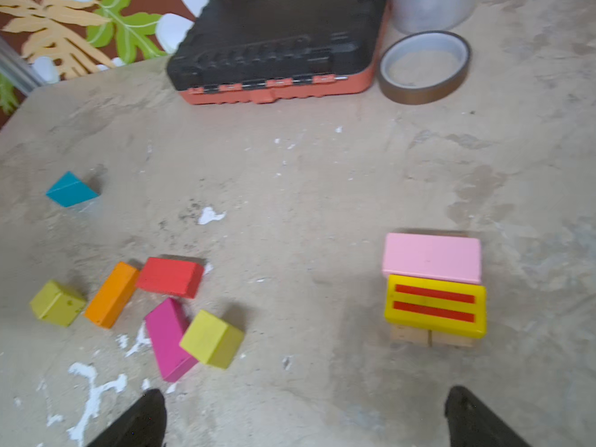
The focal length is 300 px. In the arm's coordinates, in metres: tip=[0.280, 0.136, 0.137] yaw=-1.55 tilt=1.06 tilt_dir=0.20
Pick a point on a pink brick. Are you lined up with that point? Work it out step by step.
Pink brick: pixel (425, 256)
Spot straight below the gripper: (359, 423)
Gap right in the picture ≈ 0.059 m
Gap up in the picture ≈ 0.089 m
Picture right, in the arm's axes = (cos(yaw), sin(yaw)) = (cos(-1.55), sin(-1.55)) = (0.021, -1.000)
Picture up, in the arm's axes = (-sin(yaw), cos(yaw)) = (1.000, 0.021)
Move = gap right * picture right + gap up * picture up = 0.059 * (0.021, -1.000) + 0.089 * (1.000, 0.021) = (0.090, -0.057) m
New position = tip + move = (0.280, 0.136) + (0.090, -0.057) = (0.370, 0.079) m
Distance to move = sqrt(0.090^2 + (-0.057)^2) = 0.107 m
Lined up (within 0.02 m)? 0.107 >= 0.02, so no
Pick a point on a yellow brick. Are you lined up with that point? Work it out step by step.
Yellow brick: pixel (212, 339)
Spot straight below the gripper: (359, 423)
Gap right in the picture ≈ -0.098 m
Gap up in the picture ≈ 0.051 m
Picture right, in the arm's axes = (cos(yaw), sin(yaw)) = (cos(-1.55), sin(-1.55)) = (0.021, -1.000)
Picture up, in the arm's axes = (-sin(yaw), cos(yaw)) = (1.000, 0.021)
Move = gap right * picture right + gap up * picture up = -0.098 * (0.021, -1.000) + 0.051 * (1.000, 0.021) = (0.049, 0.099) m
New position = tip + move = (0.280, 0.136) + (0.049, 0.099) = (0.329, 0.235) m
Distance to move = sqrt(0.049^2 + 0.099^2) = 0.110 m
Lined up (within 0.02 m)? 0.110 >= 0.02, so no
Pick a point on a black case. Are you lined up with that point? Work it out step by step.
Black case: pixel (299, 28)
Spot straight below the gripper: (359, 423)
Gap right in the picture ≈ -0.019 m
Gap up in the picture ≈ 0.349 m
Picture right, in the arm's axes = (cos(yaw), sin(yaw)) = (cos(-1.55), sin(-1.55)) = (0.021, -1.000)
Picture up, in the arm's axes = (-sin(yaw), cos(yaw)) = (1.000, 0.021)
Move = gap right * picture right + gap up * picture up = -0.019 * (0.021, -1.000) + 0.349 * (1.000, 0.021) = (0.349, 0.026) m
New position = tip + move = (0.280, 0.136) + (0.349, 0.026) = (0.629, 0.162) m
Distance to move = sqrt(0.349^2 + 0.026^2) = 0.350 m
Lined up (within 0.02 m)? 0.350 >= 0.02, so no
